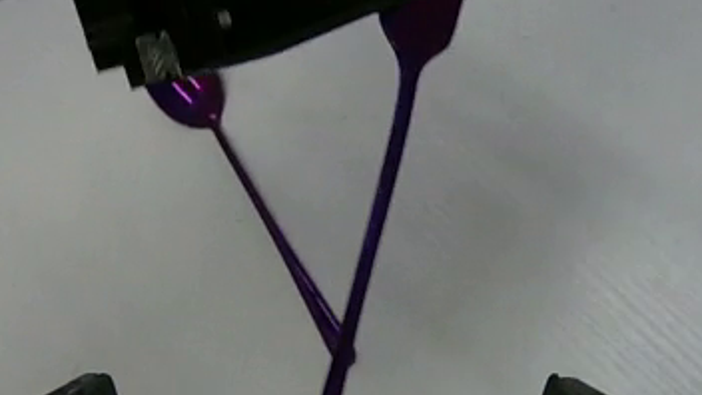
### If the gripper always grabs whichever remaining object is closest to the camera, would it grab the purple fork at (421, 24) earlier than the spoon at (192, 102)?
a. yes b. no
a. yes

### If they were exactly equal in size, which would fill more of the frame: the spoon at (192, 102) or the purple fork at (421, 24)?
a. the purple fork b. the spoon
a. the purple fork

